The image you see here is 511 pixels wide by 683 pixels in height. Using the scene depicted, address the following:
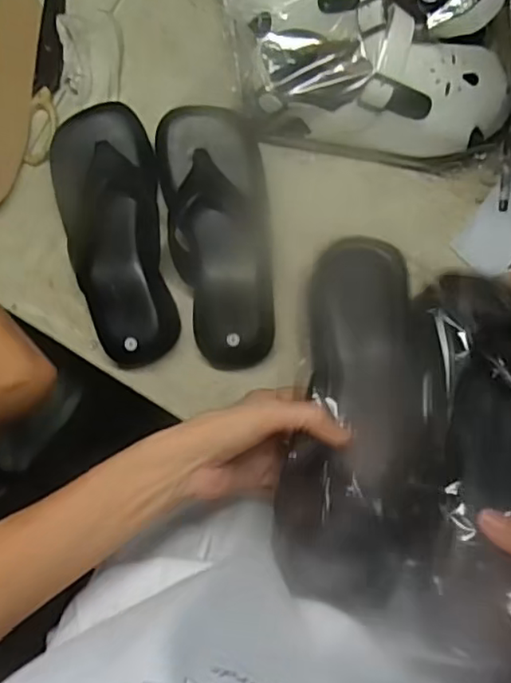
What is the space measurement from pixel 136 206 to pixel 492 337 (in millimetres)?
337

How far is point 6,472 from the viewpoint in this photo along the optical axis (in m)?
0.872

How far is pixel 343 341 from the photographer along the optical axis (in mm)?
418

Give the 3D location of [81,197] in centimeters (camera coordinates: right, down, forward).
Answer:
(-15.9, -13.2, 55.4)

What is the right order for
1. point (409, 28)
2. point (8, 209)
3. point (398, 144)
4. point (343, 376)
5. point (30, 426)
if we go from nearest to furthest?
point (343, 376)
point (409, 28)
point (398, 144)
point (8, 209)
point (30, 426)

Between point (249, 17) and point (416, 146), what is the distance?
0.625 ft

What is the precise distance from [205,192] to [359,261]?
7.32 inches

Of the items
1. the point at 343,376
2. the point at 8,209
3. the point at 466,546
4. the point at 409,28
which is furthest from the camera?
the point at 8,209

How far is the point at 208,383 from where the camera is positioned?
58.3cm

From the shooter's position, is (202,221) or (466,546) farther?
(202,221)

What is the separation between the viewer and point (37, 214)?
60.6cm

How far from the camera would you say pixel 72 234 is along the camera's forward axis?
0.564 meters

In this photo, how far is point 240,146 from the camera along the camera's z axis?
0.558m

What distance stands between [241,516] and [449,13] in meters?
0.435

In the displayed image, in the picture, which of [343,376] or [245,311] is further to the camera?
[245,311]

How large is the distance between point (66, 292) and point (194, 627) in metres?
0.410

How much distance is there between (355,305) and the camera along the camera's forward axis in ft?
1.394

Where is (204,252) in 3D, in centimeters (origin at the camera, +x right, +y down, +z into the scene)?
(-4.7, -8.2, 55.6)

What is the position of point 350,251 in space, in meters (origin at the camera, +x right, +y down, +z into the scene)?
(0.068, -0.064, 0.432)

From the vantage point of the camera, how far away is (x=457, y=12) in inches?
19.29

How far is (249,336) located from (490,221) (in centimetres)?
25.9

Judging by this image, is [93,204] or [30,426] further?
[30,426]

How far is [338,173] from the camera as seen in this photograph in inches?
23.13
